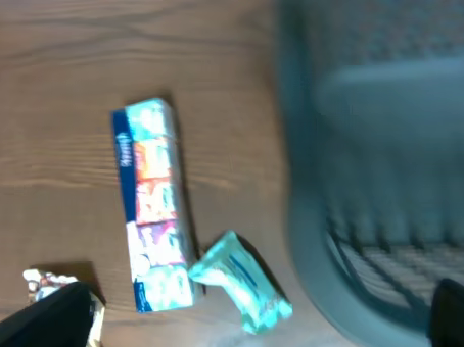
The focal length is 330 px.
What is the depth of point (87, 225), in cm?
49.1
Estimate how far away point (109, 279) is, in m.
0.475
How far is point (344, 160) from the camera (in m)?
0.407
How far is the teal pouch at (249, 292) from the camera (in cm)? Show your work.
Physical span: about 12.2 cm
Edges: (208, 251), (278, 321)
Span in the image = sqrt((278 - 208)^2 + (321 - 251)^2) = 99 px
Distance from the camera = focal length * physical span / span in the image = 330 * 12.2 / 99 = 40.7 cm
